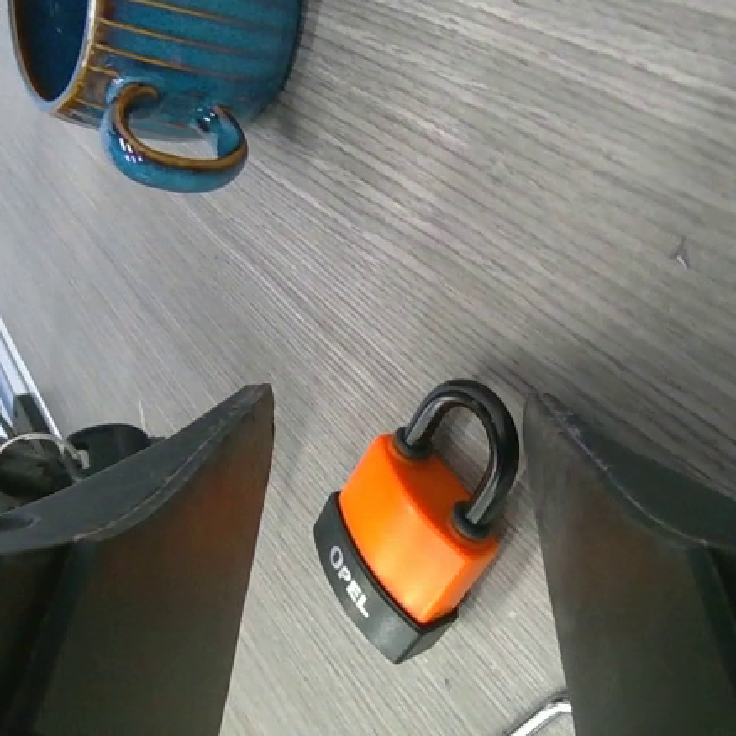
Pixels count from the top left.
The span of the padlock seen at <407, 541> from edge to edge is 4 centimetres.
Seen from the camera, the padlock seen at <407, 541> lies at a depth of 16 centimetres.
